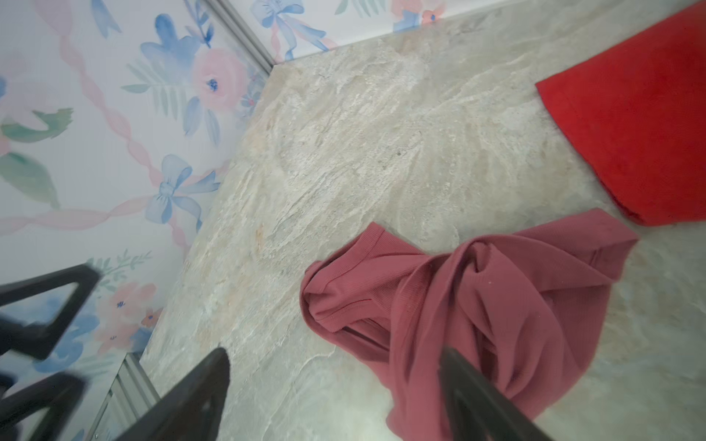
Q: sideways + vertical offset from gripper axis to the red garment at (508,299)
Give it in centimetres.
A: right: 12.0, then down: 3.6
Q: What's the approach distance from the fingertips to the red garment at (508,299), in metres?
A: 0.066
